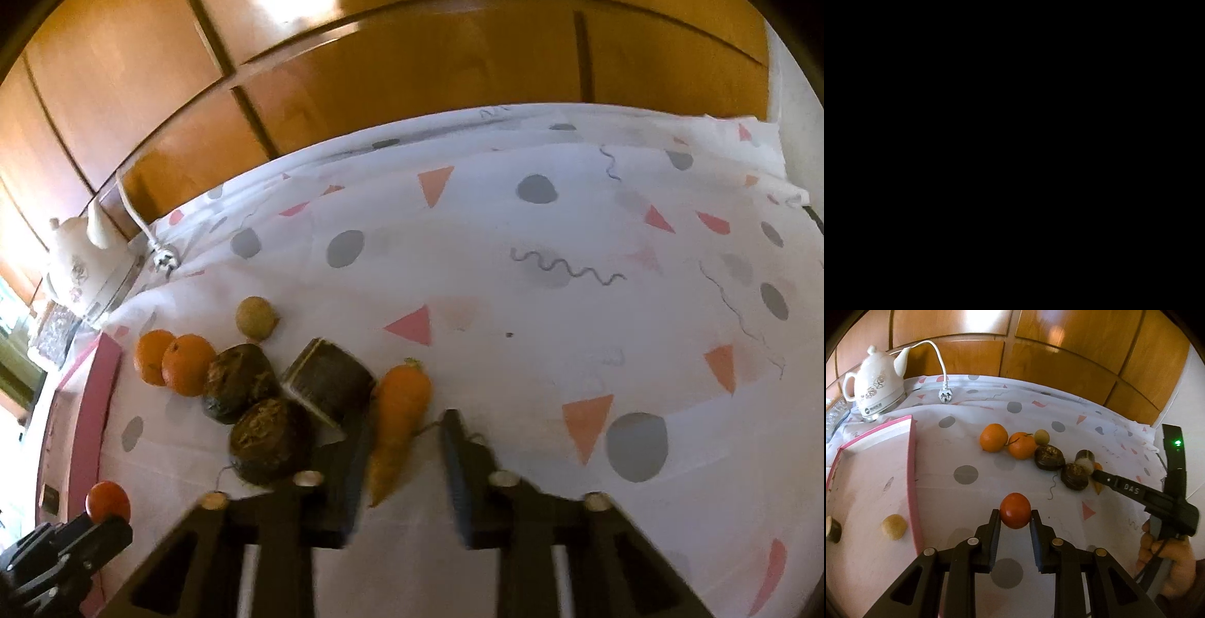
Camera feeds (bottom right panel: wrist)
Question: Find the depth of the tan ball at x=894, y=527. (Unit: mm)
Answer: The camera is 93 millimetres from the tan ball at x=894, y=527.

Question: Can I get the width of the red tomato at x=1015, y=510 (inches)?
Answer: Close to 1.0 inches.

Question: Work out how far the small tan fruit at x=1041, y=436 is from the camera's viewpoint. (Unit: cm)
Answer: The depth is 22.5 centimetres.

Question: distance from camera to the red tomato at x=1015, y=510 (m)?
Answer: Roughly 0.107 metres from the viewpoint.

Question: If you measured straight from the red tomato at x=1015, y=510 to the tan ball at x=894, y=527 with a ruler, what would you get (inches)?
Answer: I get 4.5 inches.

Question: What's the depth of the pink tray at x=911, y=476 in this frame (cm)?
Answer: 13.1 centimetres from the camera.

